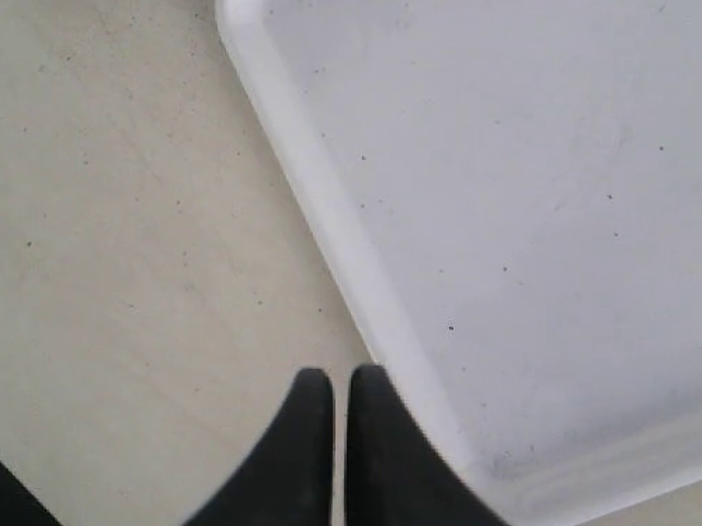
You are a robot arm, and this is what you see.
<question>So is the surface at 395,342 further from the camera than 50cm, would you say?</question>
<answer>no</answer>
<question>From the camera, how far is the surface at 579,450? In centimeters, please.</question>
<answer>26.0cm</answer>
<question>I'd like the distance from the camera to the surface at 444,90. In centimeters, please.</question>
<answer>27.6cm</answer>
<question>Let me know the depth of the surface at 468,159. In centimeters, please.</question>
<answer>27.3cm</answer>
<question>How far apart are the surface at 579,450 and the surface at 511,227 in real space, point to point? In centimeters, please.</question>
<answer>8.5cm</answer>
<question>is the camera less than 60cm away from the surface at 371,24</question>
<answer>yes</answer>
